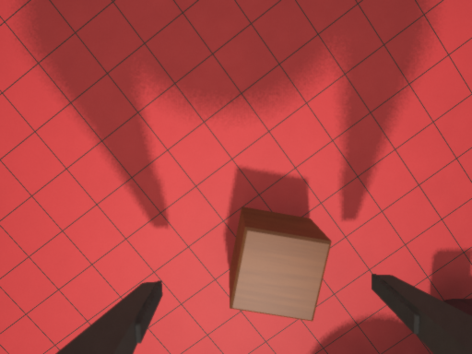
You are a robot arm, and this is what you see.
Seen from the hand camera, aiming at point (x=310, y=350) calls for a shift down.
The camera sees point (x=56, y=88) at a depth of 4.5 in.
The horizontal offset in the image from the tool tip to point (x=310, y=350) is 0.9 in right.
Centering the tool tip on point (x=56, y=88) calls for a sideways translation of 3.0 in left.
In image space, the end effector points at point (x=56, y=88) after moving up.
